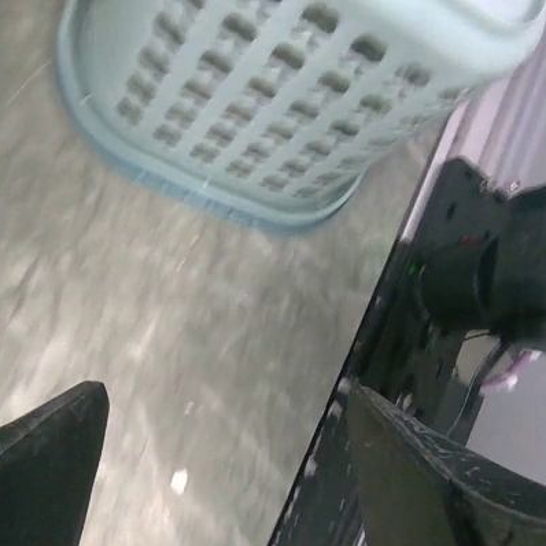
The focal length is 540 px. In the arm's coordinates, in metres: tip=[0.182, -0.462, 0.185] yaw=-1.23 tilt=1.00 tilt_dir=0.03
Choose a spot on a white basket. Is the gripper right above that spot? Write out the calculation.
White basket: pixel (254, 109)
Spot straight below the gripper: (127, 383)
Gap right in the image ≈ 0.039 m
Gap up in the image ≈ 0.128 m
Image right, in the arm's axes = (cos(yaw), sin(yaw)) = (cos(-1.23), sin(-1.23)) = (0.334, -0.942)
Image up, in the arm's axes = (-sin(yaw), cos(yaw)) = (0.942, 0.334)
Move = gap right × image right + gap up × image up = 0.039 × (0.334, -0.942) + 0.128 × (0.942, 0.334) = (0.134, 0.006) m
Goal = tip + move = (0.182, -0.462) + (0.134, 0.006) = (0.316, -0.456) m
Distance to move = √(0.134² + 0.006²) = 0.134 m
Lined up (within 0.02 m)? 0.134 ≥ 0.02, so no
